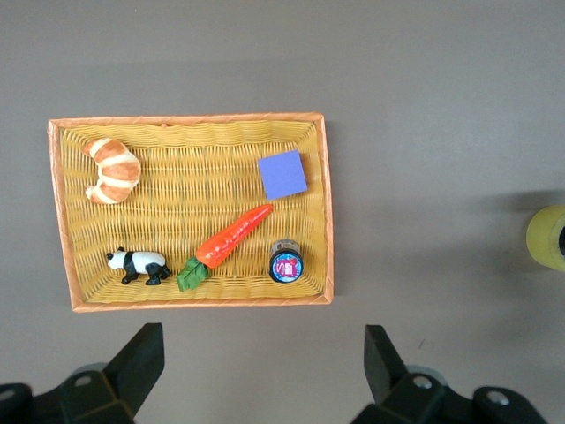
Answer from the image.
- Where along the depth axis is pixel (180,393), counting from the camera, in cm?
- 59.5cm
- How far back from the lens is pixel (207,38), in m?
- 0.532m
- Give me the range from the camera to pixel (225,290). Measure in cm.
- 54.1cm
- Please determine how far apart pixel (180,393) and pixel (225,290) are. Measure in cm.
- 22.0cm
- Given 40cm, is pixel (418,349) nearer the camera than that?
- no
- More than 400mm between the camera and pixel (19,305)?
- yes
